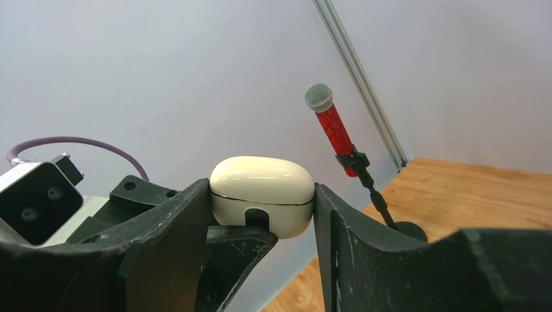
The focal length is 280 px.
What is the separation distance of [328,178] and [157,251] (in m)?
0.759

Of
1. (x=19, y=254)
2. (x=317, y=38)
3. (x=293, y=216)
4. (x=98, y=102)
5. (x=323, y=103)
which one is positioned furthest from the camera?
(x=317, y=38)

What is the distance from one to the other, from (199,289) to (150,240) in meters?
0.110

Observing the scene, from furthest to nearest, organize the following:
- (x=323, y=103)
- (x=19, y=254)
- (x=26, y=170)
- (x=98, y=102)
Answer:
(x=98, y=102)
(x=323, y=103)
(x=26, y=170)
(x=19, y=254)

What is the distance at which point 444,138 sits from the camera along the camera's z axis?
724mm

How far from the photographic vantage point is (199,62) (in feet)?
2.090

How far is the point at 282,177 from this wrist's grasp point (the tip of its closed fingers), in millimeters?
22

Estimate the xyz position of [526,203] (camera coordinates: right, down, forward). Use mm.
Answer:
(499, 96, 544)

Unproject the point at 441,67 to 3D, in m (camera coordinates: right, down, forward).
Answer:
(0.371, -0.191, 0.610)

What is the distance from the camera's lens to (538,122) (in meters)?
0.528

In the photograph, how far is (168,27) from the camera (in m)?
0.603

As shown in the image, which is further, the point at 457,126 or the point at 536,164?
the point at 457,126

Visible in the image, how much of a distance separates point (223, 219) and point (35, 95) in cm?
58.6

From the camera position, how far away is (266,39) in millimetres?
697

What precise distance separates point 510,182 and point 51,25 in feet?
3.240

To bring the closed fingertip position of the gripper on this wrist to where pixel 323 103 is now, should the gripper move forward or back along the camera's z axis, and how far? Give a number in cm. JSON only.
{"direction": "forward", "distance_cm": 35.4}

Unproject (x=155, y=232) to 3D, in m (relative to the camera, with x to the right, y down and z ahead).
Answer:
(-0.034, 0.022, 0.080)

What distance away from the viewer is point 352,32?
2.440 feet

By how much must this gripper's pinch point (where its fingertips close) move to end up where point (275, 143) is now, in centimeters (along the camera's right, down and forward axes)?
(1.1, -4.5, 58.2)

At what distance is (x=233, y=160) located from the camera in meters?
0.140

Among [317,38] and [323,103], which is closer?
[323,103]

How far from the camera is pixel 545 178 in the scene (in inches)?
22.28

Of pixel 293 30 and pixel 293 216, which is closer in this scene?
pixel 293 216

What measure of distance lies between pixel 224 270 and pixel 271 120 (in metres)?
0.586

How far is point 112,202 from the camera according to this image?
0.624 feet

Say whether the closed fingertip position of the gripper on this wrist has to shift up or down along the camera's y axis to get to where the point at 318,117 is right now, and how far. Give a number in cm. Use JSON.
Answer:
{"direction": "up", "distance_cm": 8.9}

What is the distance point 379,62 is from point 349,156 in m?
0.330
